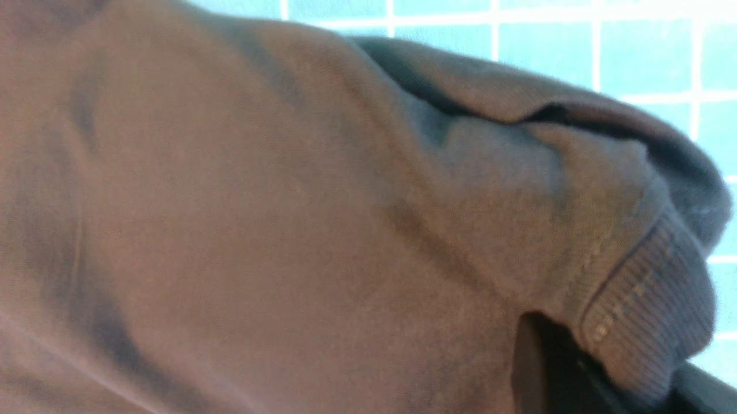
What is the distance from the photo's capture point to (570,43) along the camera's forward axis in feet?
0.741

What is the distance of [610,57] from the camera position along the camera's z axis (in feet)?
0.744

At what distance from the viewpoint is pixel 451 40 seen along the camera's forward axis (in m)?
0.225

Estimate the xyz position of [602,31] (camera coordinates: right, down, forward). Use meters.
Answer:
(0.096, -0.080, 0.225)

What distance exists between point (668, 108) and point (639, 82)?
0.017 meters

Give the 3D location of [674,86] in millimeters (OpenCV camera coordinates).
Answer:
(129, -57, 229)

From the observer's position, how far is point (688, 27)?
0.225m

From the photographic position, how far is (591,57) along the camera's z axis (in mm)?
227

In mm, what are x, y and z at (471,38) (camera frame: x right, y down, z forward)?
(40, -77, 225)

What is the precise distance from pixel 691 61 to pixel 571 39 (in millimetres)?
54

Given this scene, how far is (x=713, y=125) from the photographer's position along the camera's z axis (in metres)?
0.231

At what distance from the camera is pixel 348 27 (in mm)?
225

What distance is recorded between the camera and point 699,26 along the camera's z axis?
22.5 centimetres

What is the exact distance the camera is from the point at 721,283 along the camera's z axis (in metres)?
0.241
